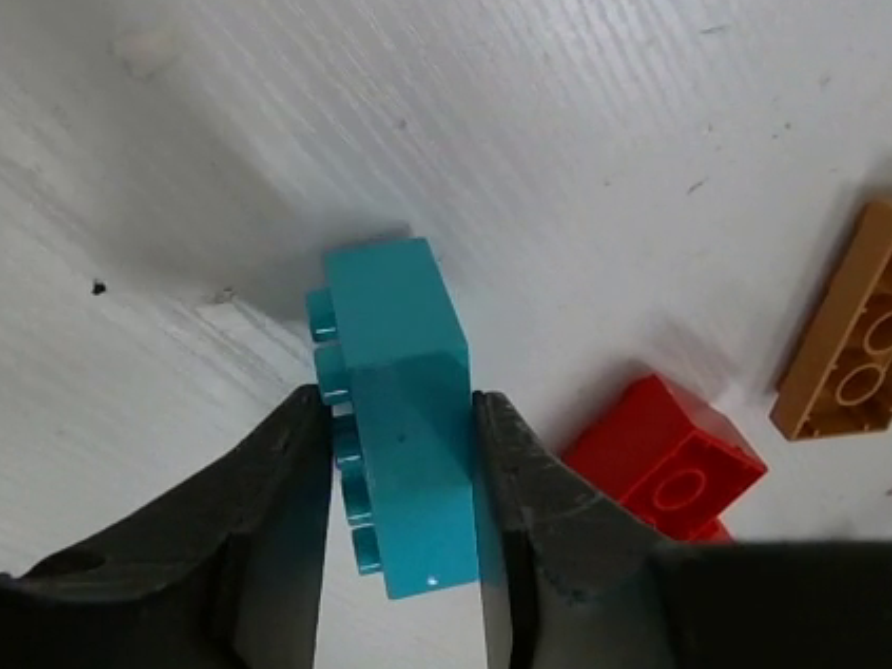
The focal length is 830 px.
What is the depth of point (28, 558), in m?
0.175
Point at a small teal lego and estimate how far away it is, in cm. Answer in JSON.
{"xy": [391, 355], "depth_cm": 12.9}
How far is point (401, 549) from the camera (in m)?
0.151
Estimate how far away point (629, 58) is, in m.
0.145
